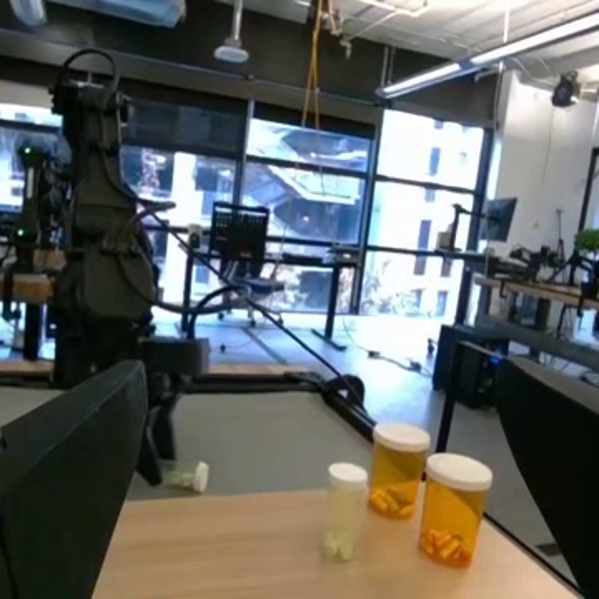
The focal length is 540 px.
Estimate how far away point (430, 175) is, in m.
4.539
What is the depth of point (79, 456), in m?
0.075
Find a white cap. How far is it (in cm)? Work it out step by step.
Position in the image: (461, 473)
Opposite edges: (426, 464), (492, 481)
Span in pixels = sqrt((492 - 426)^2 + (481 - 464)^2) = 68 px
True span ≈ 4.6 cm
Distance from the camera = focal length * true span / span in pixels = 540 * 4.6 / 68 = 36.5 cm
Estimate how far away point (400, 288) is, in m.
4.516
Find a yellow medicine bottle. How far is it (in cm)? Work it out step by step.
Position in the image: (403, 440)
Opposite edges: (395, 518), (402, 423)
Span in pixels = sqrt((402 - 395)^2 + (518 - 423)^2) = 95 px
True span ≈ 7.8 cm
Distance from the camera = focal length * true span / span in pixels = 540 * 7.8 / 95 = 44.3 cm
